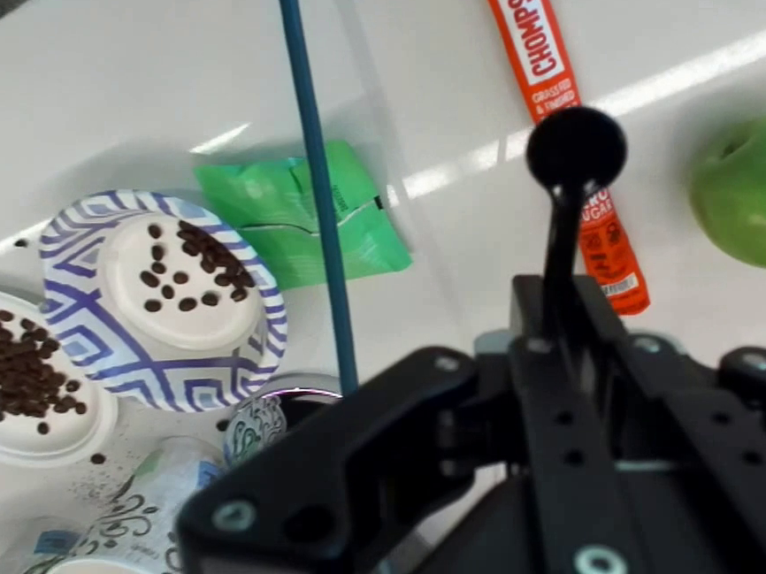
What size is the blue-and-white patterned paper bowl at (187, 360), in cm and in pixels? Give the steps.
Physical size ≈ 14.1 cm
Opposite edges: (45, 301), (283, 301)
Size in pixels = 283 - 45 = 238 px
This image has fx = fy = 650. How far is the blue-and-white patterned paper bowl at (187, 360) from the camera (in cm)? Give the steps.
Depth = focal length × physical size / size in pixels = 650 × 14.1 / 238 = 38.5 cm
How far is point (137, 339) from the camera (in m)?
0.421
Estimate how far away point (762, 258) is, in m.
0.314
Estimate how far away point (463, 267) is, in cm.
38.9
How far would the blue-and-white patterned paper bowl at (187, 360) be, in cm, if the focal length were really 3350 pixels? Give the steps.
Depth = focal length × physical size / size in pixels = 3350 × 14.1 / 238 = 198.5 cm
